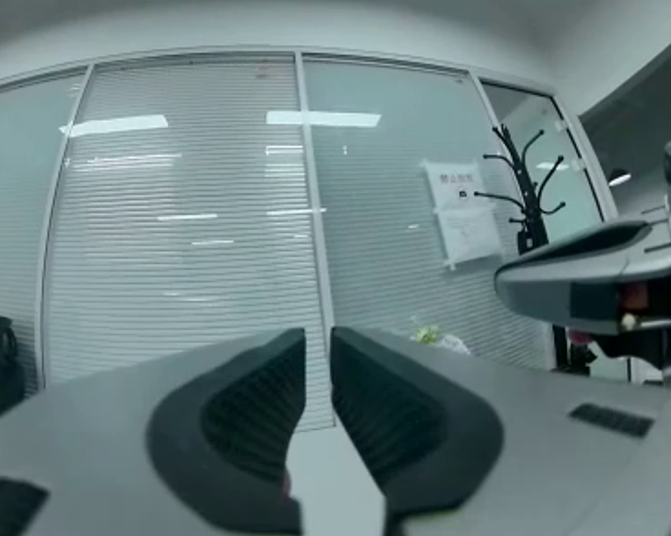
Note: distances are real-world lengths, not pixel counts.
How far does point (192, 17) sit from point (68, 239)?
1.247 meters

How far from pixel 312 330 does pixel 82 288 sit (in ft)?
2.750

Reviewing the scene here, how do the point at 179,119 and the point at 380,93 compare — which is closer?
the point at 179,119

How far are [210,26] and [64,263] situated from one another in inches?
50.77

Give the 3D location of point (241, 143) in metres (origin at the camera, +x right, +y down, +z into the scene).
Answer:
(-0.371, -0.481, 0.956)

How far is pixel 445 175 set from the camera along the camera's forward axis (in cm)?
114.5

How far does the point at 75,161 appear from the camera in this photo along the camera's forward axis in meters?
0.782

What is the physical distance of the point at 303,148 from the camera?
101.4 cm

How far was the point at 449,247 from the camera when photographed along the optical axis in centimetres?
110.9

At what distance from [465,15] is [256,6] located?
1.525 m

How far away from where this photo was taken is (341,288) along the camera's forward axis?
100.4 centimetres

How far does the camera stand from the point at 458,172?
3.816ft

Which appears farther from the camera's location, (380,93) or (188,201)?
(380,93)

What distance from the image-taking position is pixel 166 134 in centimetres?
88.5

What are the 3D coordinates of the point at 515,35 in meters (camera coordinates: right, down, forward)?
(1.521, -1.744, 1.487)

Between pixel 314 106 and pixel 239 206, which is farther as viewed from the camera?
pixel 314 106

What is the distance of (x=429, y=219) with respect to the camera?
43.81 inches

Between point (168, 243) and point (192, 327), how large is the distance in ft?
0.989

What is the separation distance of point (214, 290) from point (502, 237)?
1.239m

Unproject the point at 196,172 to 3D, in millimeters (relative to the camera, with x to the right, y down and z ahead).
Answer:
(-527, -343, 906)

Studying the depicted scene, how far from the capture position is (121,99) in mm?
840
